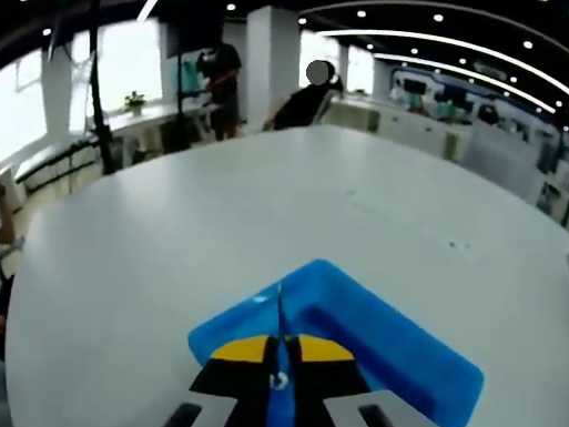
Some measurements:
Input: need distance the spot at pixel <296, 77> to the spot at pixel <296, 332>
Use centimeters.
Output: 405.8 centimeters.
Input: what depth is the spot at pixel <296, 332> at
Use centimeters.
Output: 18.2 centimeters.
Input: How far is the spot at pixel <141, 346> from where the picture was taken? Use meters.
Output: 0.157 meters.
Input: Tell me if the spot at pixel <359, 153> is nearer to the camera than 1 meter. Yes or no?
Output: Yes.
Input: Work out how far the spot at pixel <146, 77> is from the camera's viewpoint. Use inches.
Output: 109.7 inches.
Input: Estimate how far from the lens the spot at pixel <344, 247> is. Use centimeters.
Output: 29.0 centimeters.
